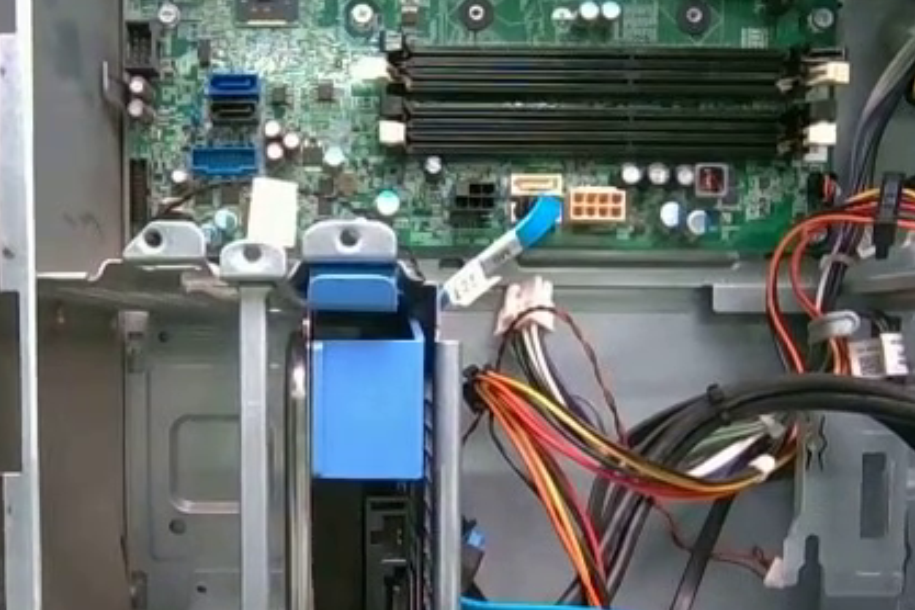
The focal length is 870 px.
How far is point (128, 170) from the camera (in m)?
0.30
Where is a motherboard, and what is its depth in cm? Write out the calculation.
Position in the image: (424, 38)
Edge pixels: (126, 52), (826, 52)
Apparent size = 826 - 126 = 700 px
Actual size ≈ 23.7 cm
Depth = focal length × actual size / apparent size = 870 × 23.7 / 700 = 29.5 cm
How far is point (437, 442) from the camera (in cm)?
17.6
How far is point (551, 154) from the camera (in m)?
0.30
